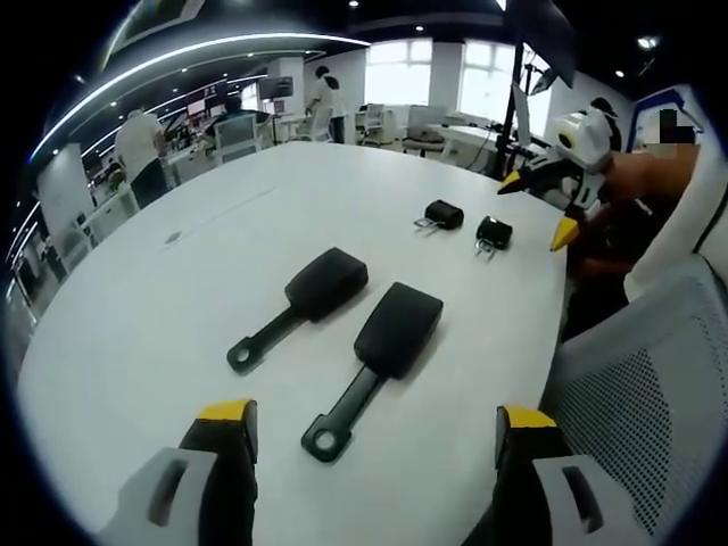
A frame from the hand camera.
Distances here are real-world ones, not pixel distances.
direct distance pixel (457, 344)–pixel (514, 179): 251 millimetres.
pixel (514, 179) range from camera: 272 millimetres.
depth to pixel (538, 294): 247 millimetres.
farther from camera (pixel (165, 281) vs pixel (287, 447)): Pixel (165, 281).
far object pixel (294, 449) vs pixel (457, 344): Pixel (457, 344).
measured distance pixel (538, 294) to pixel (232, 274): 370 millimetres.
